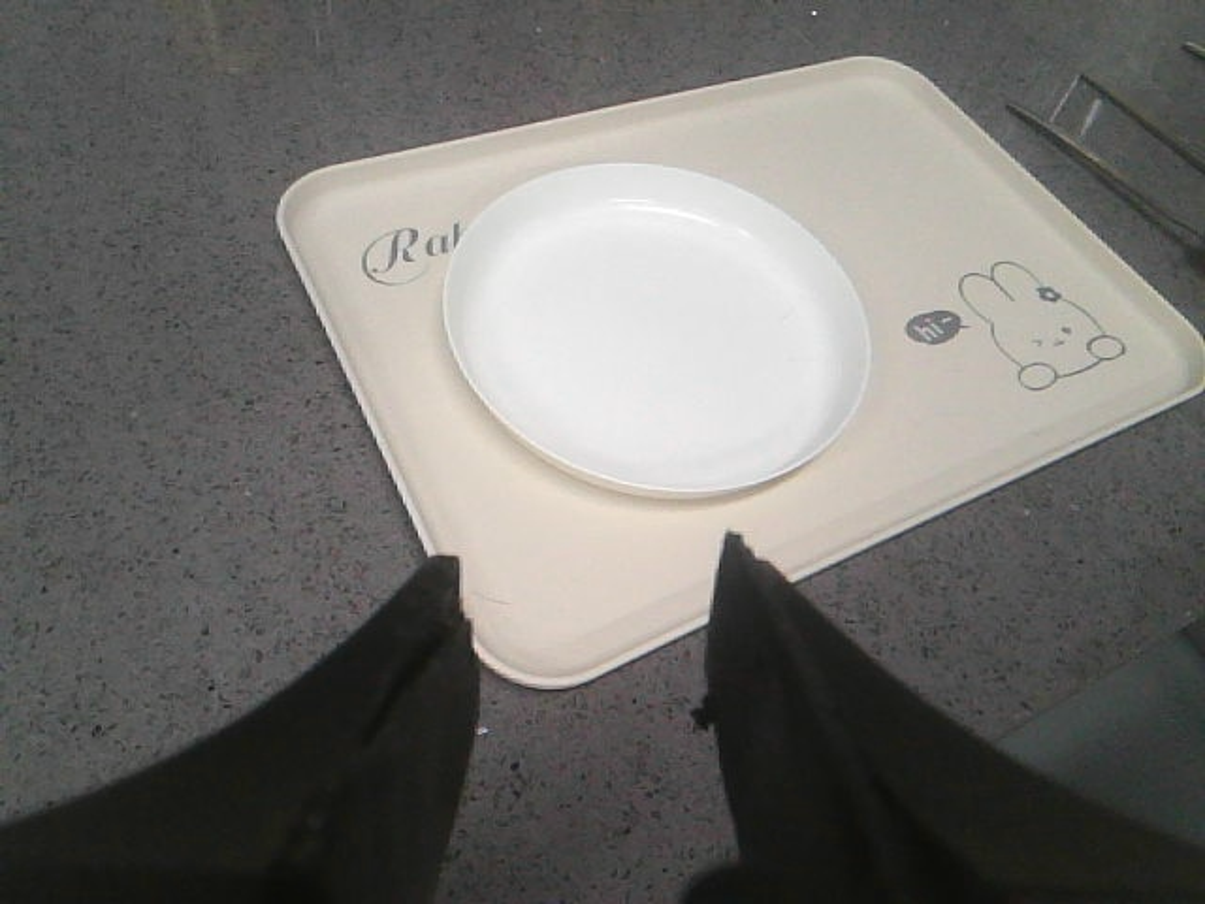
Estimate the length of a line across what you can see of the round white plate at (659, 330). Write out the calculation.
Actual size ~ 18.0 cm
Opposite edges: (446, 278), (864, 382)
Size in pixels = sqrt((864 - 446)**2 + (382 - 278)**2) = 431 px
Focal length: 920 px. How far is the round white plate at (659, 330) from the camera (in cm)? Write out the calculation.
Distance from the camera = focal length * actual size / size in pixels = 920 * 18.0 / 431 = 38.4 cm
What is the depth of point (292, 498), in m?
0.338
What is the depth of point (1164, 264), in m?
0.478
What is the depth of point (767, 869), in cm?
9.5
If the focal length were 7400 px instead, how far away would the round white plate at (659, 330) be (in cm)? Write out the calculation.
Distance from the camera = focal length * actual size / size in pixels = 7400 * 18.0 / 431 = 309.0 cm
